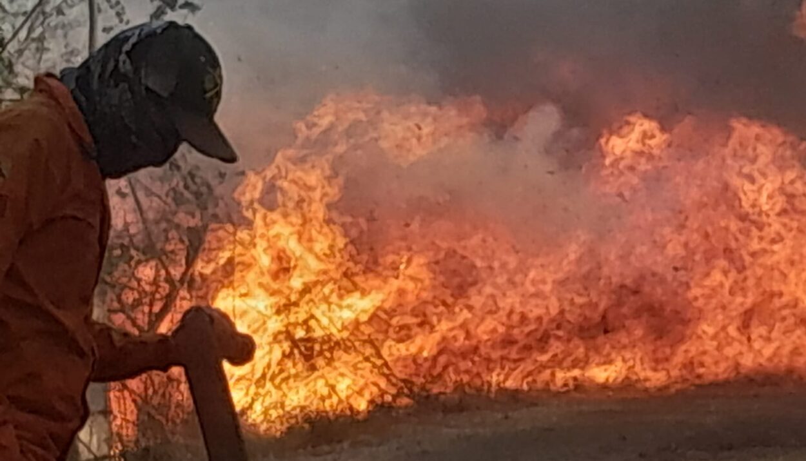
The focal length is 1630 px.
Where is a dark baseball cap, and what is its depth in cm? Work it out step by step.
Pixel: (187, 84)
Opposite edges: (161, 28), (226, 162)
Size in pixels = √((226 - 161)² + (162 - 28)²) = 149 px
Actual size ≈ 22.3 cm
Depth = focal length × actual size / size in pixels = 1630 × 22.3 / 149 = 244.0 cm
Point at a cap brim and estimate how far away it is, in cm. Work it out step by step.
Pixel: (204, 135)
Opposite edges: (173, 109), (236, 161)
Size in pixels = √((236 - 173)² + (161 - 109)²) = 82 px
Actual size ≈ 12.4 cm
Depth = focal length × actual size / size in pixels = 1630 × 12.4 / 82 = 246.5 cm
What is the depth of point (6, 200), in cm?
214.2
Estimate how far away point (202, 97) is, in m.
2.474
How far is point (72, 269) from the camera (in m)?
2.349
